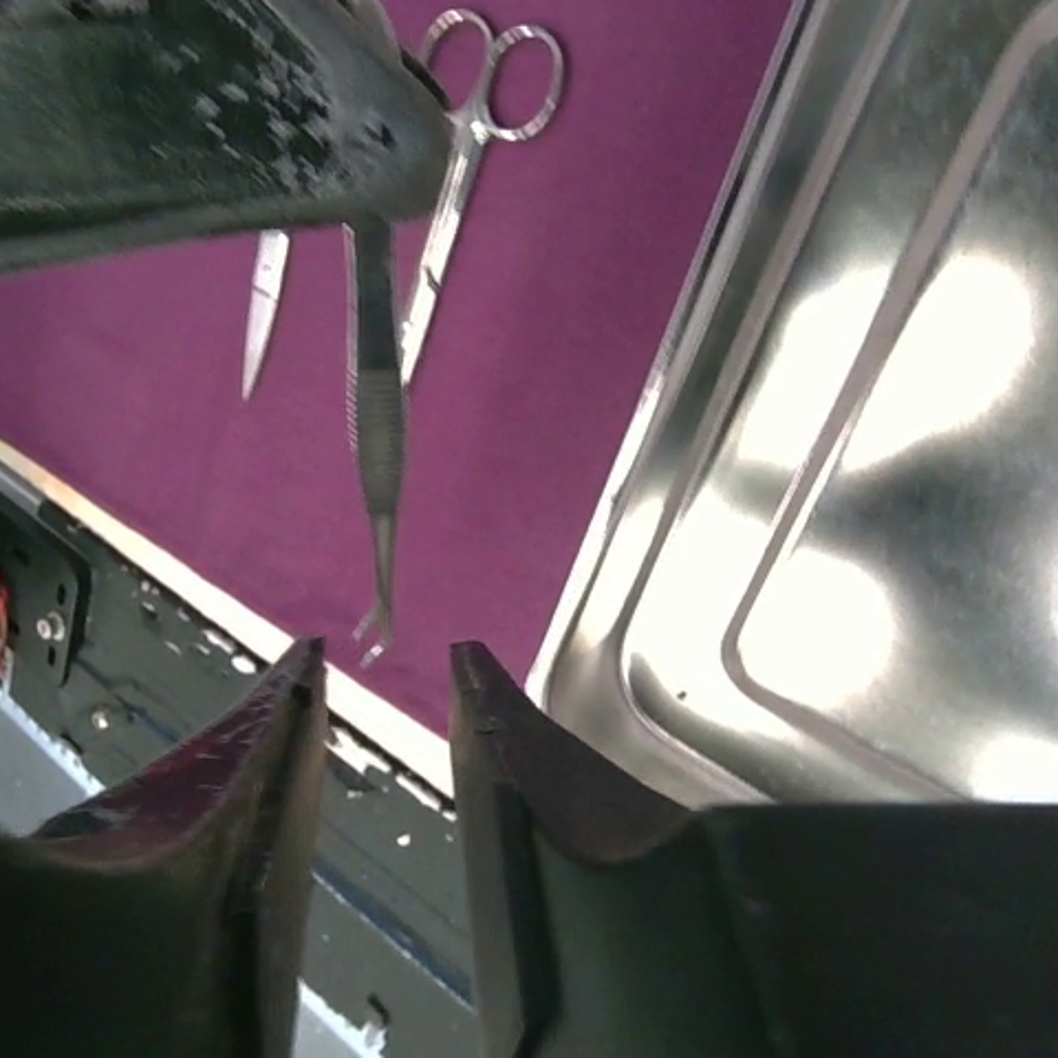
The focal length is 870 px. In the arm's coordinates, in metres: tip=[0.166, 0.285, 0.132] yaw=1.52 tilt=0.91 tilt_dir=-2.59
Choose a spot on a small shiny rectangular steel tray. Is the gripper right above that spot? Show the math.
Small shiny rectangular steel tray: at (845, 578)
Going straight down, the gripper lands at: (576, 581)
Offset right in the picture ≈ 0.053 m
Offset up in the picture ≈ 0.001 m
Picture right, in the arm's axes = (cos(yaw), sin(yaw)) = (cos(1.52), sin(1.52)) = (0.051, 0.999)
Picture up, in the arm's axes = (-sin(yaw), cos(yaw)) = (-0.999, 0.051)
Move = offset right × picture right + offset up × picture up = 0.053 × (0.051, 0.999) + 0.001 × (-0.999, 0.051) = (0.002, 0.053) m
Target = tip + move = (0.166, 0.285) + (0.002, 0.053) = (0.168, 0.338) m
Distance to move = √(0.002² + 0.053²) = 0.053 m
Lined up (within 0.02 m)? 0.053 ≥ 0.02, so no
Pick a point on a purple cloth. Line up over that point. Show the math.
Purple cloth: at (100, 364)
Going straight down, the gripper lands at: (576, 581)
Offset right in the picture ≈ -0.241 m
Offset up in the picture ≈ 0.056 m
Picture right, in the arm's axes = (cos(yaw), sin(yaw)) = (cos(1.52), sin(1.52)) = (0.051, 0.999)
Picture up, in the arm's axes = (-sin(yaw), cos(yaw)) = (-0.999, 0.051)
Move = offset right × picture right + offset up × picture up = -0.241 × (0.051, 0.999) + 0.056 × (-0.999, 0.051) = (-0.068, -0.238) m
Target = tip + move = (0.166, 0.285) + (-0.068, -0.238) = (0.098, 0.047) m
Distance to move = √((-0.068)² + (-0.238)²) = 0.248 m
Lined up to begin with (within 0.02 m)? 0.248 ≥ 0.02, so no
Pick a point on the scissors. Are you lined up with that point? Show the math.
Scissors: at (472, 120)
Going straight down, the gripper lands at: (576, 581)
Offset right in the picture ≈ -0.053 m
Offset up in the picture ≈ 0.122 m
Picture right, in the arm's axes = (cos(yaw), sin(yaw)) = (cos(1.52), sin(1.52)) = (0.051, 0.999)
Picture up, in the arm's axes = (-sin(yaw), cos(yaw)) = (-0.999, 0.051)
Move = offset right × picture right + offset up × picture up = -0.053 × (0.051, 0.999) + 0.122 × (-0.999, 0.051) = (-0.125, -0.047) m
Target = tip + move = (0.166, 0.285) + (-0.125, -0.047) = (0.041, 0.238) m
Distance to move = √((-0.125)² + (-0.047)²) = 0.134 m
Lined up (within 0.02 m)? 0.134 ≥ 0.02, so no
